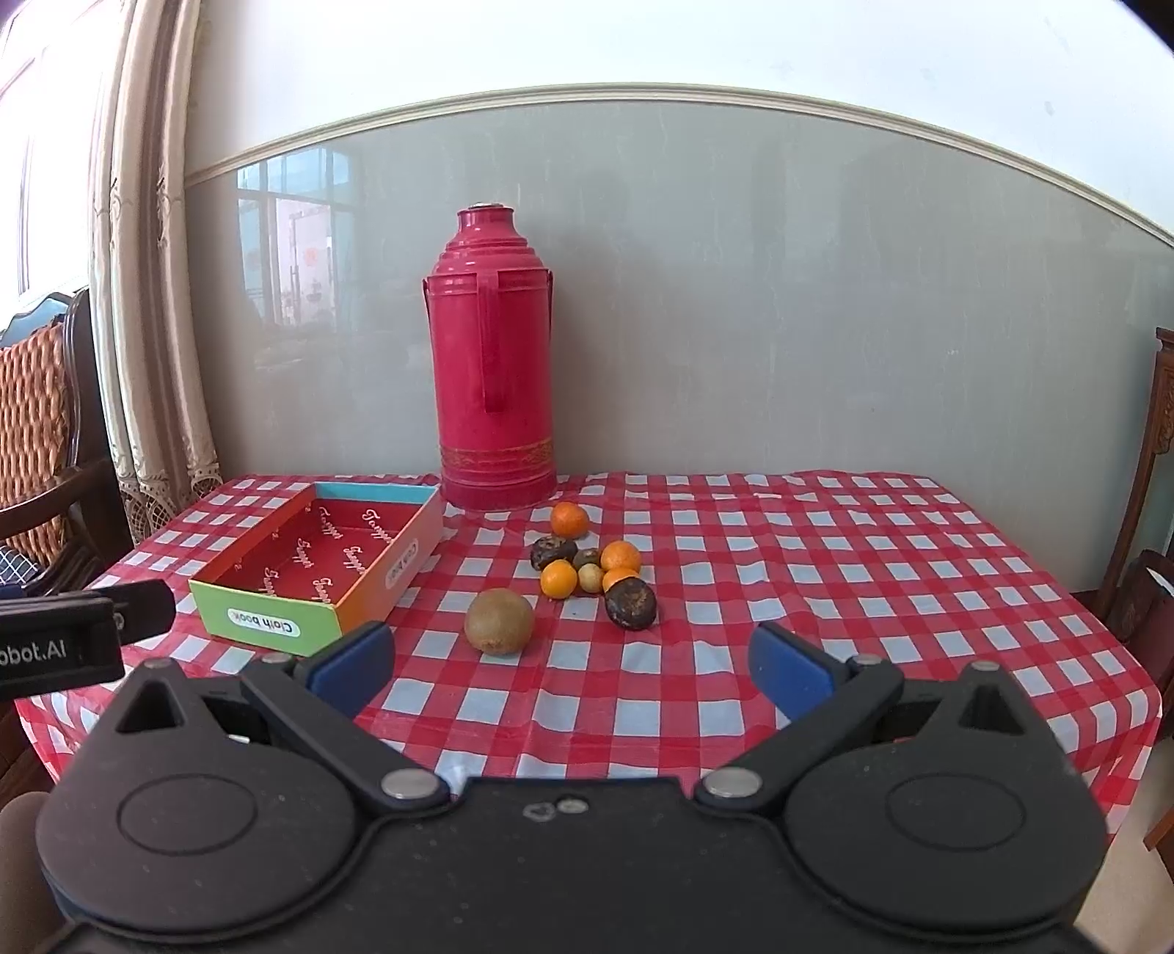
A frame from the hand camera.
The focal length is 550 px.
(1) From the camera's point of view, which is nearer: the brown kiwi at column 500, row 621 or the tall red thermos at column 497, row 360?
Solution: brown kiwi
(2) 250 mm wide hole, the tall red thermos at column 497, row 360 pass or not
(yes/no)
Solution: yes
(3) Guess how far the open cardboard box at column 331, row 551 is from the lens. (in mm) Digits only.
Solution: 556
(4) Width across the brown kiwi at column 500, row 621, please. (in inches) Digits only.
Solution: 2.1
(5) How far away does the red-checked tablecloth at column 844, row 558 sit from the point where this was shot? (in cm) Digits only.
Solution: 51.8
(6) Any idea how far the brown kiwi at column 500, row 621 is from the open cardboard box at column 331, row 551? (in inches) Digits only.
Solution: 10.5
